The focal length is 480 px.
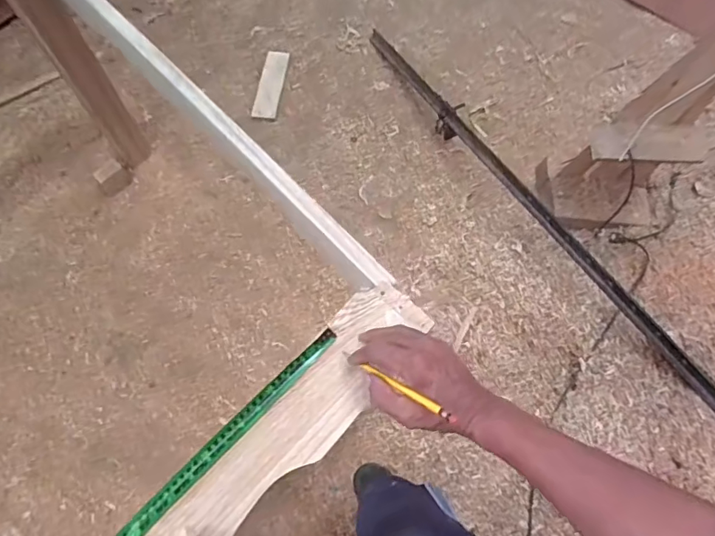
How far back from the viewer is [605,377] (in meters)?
1.170

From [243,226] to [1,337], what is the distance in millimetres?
716

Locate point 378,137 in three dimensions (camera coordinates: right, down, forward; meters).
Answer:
(0.070, -0.436, 1.609)

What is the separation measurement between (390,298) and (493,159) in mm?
886

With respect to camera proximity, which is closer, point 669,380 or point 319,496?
point 669,380

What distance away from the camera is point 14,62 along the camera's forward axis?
5.200 ft

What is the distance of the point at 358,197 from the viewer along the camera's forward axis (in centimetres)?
152.9

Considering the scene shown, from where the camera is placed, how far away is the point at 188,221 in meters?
1.468

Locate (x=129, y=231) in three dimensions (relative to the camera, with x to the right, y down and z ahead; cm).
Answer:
(-67.7, -10.7, 143.5)

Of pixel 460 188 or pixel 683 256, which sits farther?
pixel 460 188

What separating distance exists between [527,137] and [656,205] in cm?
43.9

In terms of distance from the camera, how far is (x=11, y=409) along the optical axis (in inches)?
50.29

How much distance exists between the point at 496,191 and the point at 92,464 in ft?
4.493

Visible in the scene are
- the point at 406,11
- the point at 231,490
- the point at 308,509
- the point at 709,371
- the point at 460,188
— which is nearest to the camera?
the point at 231,490

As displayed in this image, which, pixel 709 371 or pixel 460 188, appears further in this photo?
pixel 460 188

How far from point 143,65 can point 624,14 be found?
1716 mm

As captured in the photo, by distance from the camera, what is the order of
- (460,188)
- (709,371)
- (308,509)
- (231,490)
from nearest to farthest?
(231,490)
(709,371)
(308,509)
(460,188)

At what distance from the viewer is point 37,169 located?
1.472 metres

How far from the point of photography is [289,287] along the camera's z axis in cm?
142.5

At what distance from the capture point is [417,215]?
1523 millimetres

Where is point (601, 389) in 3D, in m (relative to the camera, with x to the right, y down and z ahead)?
(0.587, 0.293, 1.163)

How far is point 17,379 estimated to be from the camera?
1.306 m

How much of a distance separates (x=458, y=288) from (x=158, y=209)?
930 mm
